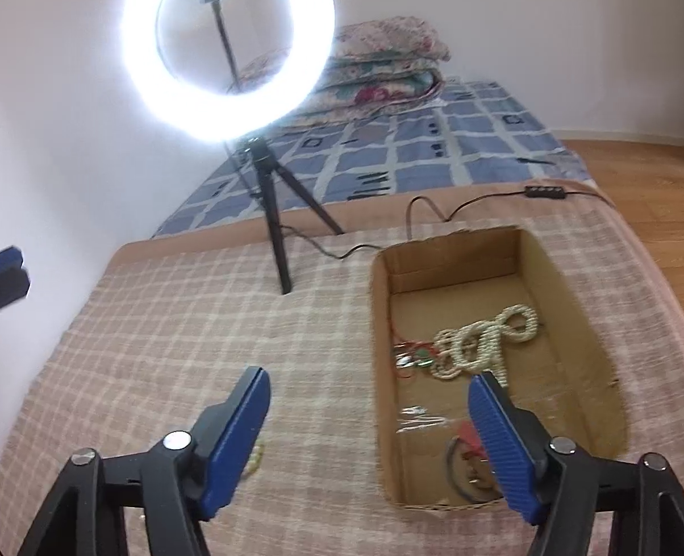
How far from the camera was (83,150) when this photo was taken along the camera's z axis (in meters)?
0.583

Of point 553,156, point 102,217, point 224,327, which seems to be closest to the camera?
point 224,327

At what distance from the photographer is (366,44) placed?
872 mm

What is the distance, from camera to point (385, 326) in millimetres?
329

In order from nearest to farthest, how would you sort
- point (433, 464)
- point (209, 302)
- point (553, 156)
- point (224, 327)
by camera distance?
point (433, 464)
point (224, 327)
point (209, 302)
point (553, 156)

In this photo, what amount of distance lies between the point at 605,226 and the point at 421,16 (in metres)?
1.313

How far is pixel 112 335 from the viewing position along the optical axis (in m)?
0.482

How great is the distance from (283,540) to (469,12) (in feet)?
5.576

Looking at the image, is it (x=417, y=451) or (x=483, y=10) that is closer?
(x=417, y=451)

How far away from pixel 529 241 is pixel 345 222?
0.296m

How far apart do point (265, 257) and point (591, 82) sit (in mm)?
1652

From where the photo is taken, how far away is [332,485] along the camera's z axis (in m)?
0.247

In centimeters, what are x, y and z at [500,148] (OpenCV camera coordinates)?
(35.0, -29.1, 68.4)

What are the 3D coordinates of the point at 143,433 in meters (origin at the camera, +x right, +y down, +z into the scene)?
(-0.232, 0.177, 0.328)

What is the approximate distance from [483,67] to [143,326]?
1569mm

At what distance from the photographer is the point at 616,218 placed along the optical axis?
389 millimetres

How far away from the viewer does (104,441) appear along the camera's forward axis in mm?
326

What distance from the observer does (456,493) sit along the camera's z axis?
211 mm

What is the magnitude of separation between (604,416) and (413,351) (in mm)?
184

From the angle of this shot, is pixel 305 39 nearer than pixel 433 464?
No

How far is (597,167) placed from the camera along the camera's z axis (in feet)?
3.605

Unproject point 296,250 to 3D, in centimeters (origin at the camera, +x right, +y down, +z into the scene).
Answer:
(-6.7, -4.0, 51.9)
